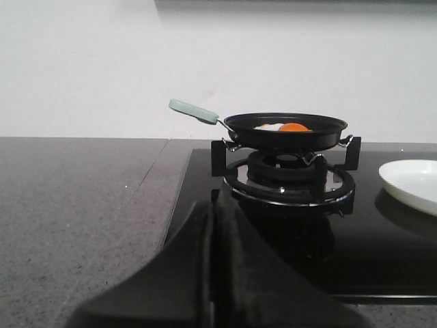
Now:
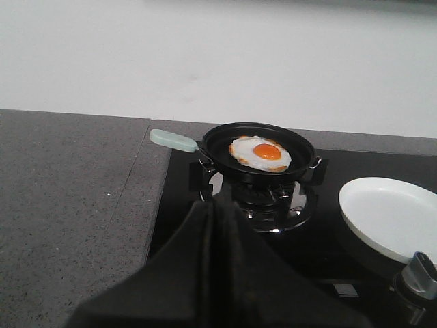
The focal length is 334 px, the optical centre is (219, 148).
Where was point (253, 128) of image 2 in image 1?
[275, 117]
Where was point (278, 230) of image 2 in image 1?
[316, 204]
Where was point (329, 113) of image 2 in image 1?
[352, 121]
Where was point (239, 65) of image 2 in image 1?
[255, 77]
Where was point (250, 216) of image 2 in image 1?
[282, 191]
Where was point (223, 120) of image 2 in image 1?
hidden
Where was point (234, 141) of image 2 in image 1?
[257, 127]
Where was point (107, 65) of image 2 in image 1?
[126, 85]
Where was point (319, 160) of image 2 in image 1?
[351, 139]
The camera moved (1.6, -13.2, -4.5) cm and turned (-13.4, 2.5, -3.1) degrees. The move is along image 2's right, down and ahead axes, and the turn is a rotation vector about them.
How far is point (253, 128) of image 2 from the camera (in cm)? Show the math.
Match in image 1: (275, 117)
Lens distortion: small
With the camera's turn undone = (275, 117) rotated by (13.4, -2.5, 3.1) degrees = (266, 38)
Shift in y = 38 - 128 = -90 px
Pixels from centre = 38 - 148 = -110 px
Depth = (focal length · move down - pixels from centre · move ahead) / shift = (334 · (-13.2) - (-110) · (-4.5)) / (-90) = (-4408.8 - 495) / (-90) = -4903.8 / (-90) = 54.5 cm
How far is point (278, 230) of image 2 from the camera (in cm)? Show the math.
Match in image 1: (316, 204)
Lens distortion: small
With the camera's turn undone = (316, 204) rotated by (13.4, -2.5, 3.1) degrees = (298, 130)
Shift in y = 130 - 230 = -100 px
Pixels from centre = 130 - 148 = -18 px
Depth = (focal length · move down - pixels from centre · move ahead) / shift = (334 · (-13.2) - (-18) · (-4.5)) / (-100) = (-4408.8 - 81) / (-100) = -4489.8 / (-100) = 44.9 cm
